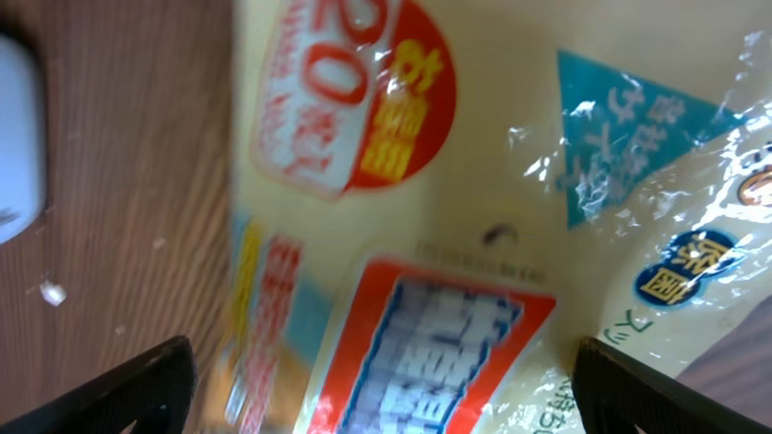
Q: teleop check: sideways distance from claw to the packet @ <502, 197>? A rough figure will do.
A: Roughly 3 centimetres to the right.
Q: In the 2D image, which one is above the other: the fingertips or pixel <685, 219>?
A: In the 2D image, pixel <685, 219> is above the fingertips.
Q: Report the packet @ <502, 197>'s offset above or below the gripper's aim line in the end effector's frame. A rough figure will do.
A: Go 4 centimetres up.
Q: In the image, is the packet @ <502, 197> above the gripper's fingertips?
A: Yes.
